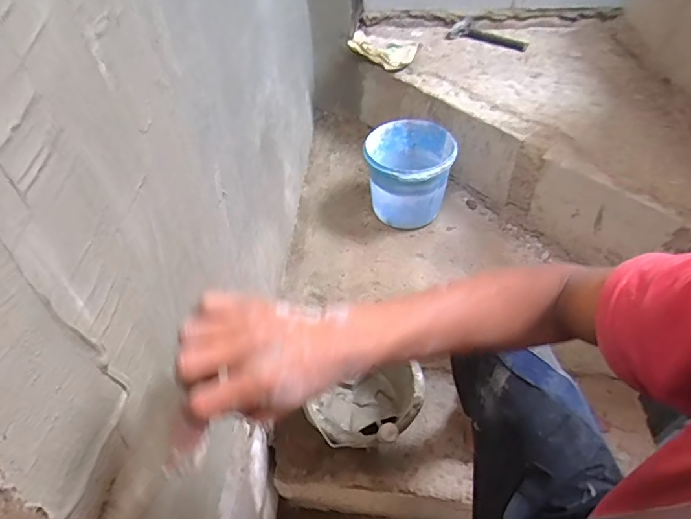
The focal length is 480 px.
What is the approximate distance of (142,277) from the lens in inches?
19.47

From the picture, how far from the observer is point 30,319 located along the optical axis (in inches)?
13.33

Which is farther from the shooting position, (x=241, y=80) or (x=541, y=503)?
(x=241, y=80)

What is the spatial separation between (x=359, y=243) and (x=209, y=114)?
0.581m

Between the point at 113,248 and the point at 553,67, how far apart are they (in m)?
1.210

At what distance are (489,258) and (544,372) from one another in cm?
54.7

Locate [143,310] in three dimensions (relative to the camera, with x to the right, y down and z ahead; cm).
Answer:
(-21.0, 5.3, 50.1)

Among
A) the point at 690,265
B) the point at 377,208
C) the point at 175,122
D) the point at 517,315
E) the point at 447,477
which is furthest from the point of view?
the point at 377,208

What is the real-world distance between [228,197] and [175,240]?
0.191 metres

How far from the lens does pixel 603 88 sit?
114.9 centimetres

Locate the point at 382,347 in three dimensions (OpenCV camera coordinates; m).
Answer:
(0.031, 0.073, 0.400)

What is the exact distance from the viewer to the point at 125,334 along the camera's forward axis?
462 millimetres

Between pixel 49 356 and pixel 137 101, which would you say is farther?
pixel 137 101

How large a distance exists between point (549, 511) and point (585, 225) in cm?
65.9

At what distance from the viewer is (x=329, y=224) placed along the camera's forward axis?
4.104 feet

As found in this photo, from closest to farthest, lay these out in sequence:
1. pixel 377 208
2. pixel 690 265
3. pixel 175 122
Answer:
pixel 690 265, pixel 175 122, pixel 377 208

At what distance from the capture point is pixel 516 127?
3.566 feet

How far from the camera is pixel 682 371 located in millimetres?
322

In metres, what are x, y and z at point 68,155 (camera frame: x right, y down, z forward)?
(-0.210, -0.079, 0.368)

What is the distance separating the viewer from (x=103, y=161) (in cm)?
41.8

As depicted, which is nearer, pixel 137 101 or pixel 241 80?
pixel 137 101

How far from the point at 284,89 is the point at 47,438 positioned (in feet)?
3.279

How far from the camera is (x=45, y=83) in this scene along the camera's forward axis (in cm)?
34.4
